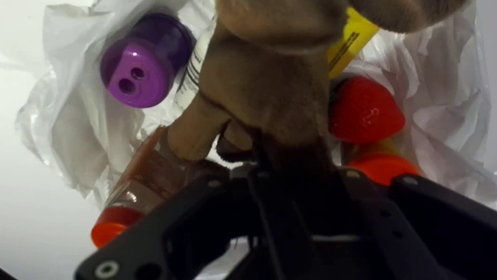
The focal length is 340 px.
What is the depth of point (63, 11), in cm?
18.4
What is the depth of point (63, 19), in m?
0.181
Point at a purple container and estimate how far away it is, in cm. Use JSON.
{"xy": [143, 61], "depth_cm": 19.8}
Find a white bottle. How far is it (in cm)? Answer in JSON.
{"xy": [189, 86], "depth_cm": 22.2}
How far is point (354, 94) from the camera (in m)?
0.218
